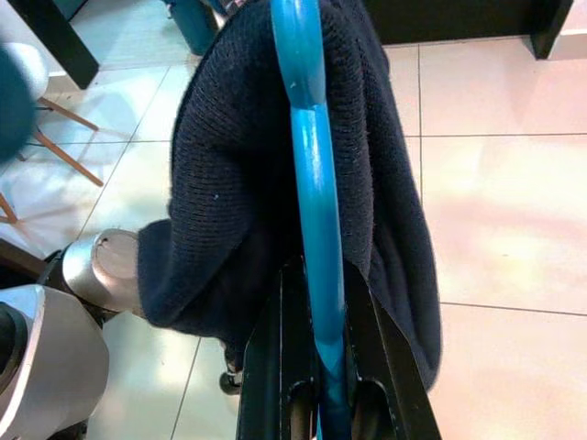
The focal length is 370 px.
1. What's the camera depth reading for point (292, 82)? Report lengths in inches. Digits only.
3
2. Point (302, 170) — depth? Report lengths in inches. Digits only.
3
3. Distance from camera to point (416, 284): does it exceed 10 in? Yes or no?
no
